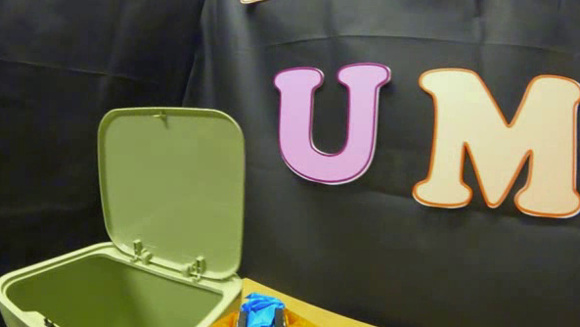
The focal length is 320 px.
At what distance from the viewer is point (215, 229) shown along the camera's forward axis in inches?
11.80

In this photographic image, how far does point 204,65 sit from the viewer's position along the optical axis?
1.00 m

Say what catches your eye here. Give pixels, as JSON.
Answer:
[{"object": "bin", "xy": [103, 313]}]

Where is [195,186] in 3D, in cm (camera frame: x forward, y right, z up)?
(30.0, -9.1, -2.4)

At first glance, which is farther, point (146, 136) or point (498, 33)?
point (498, 33)

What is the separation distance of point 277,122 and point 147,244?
556mm

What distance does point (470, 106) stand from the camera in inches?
21.43

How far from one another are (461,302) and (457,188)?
10.28 inches

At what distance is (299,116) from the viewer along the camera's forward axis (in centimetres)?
76.9

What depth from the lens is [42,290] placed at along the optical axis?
8.64 inches

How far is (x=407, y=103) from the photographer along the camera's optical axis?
0.62m

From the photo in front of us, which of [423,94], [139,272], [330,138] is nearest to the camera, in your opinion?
[139,272]

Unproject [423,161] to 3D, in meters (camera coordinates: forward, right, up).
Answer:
(0.602, 0.267, 0.011)

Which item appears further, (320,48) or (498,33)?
(320,48)

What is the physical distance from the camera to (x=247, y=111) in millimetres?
880

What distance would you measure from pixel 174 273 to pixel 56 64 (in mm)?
810

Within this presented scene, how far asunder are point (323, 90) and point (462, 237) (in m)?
0.47

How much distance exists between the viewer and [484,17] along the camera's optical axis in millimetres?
517
